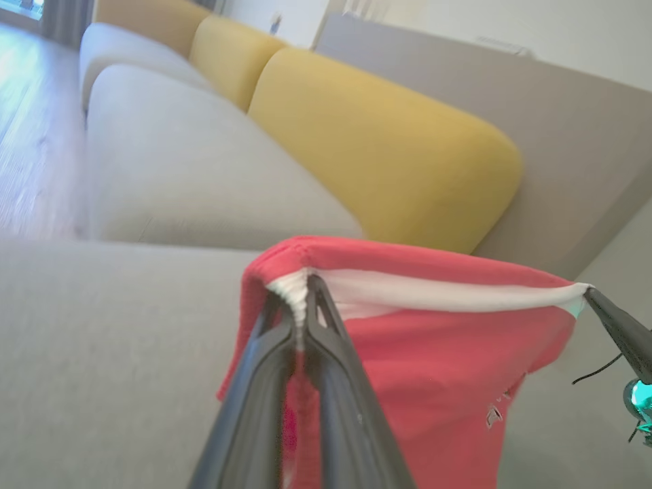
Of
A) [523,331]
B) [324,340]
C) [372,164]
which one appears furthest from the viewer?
[372,164]

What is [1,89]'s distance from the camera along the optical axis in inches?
53.74

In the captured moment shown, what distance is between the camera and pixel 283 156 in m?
1.045

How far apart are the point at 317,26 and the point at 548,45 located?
1.082 meters

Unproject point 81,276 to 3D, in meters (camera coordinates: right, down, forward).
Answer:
(-0.217, 0.028, 0.273)

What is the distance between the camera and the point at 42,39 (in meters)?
2.359

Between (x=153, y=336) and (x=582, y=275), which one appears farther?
(x=582, y=275)

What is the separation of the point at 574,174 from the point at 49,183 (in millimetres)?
1500

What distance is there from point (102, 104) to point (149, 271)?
0.835 m

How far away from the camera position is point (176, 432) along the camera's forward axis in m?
0.199

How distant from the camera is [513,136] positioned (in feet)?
3.155

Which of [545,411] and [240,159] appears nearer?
[545,411]

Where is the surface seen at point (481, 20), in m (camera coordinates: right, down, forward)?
(0.613, -0.886, 1.367)

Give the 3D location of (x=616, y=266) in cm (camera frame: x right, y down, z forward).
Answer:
(81.4, 6.3, 97.2)

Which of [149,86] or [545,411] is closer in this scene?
[545,411]

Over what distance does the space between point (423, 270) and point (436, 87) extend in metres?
1.226

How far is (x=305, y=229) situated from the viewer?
0.681 m

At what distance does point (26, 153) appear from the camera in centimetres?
105.5

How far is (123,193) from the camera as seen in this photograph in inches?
20.79

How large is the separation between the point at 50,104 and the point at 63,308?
5.936 ft

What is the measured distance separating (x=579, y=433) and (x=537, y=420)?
0.086 meters

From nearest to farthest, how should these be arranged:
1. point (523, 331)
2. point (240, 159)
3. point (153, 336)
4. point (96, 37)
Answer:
point (523, 331) < point (153, 336) < point (240, 159) < point (96, 37)

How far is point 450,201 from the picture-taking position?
799 millimetres
